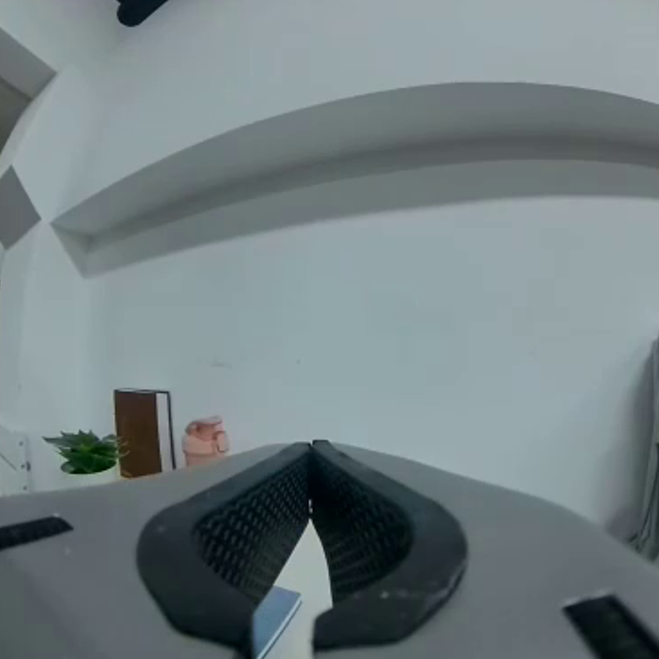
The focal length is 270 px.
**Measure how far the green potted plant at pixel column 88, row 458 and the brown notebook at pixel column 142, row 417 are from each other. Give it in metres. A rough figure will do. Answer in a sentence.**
distance from the green potted plant at pixel column 88, row 458 to the brown notebook at pixel column 142, row 417 is roughly 0.19 metres

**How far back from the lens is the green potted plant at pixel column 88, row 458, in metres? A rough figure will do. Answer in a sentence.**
From the lens, the green potted plant at pixel column 88, row 458 is about 0.35 metres away.

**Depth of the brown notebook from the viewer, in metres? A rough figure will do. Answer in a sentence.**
The distance from the camera to the brown notebook is 0.54 metres.

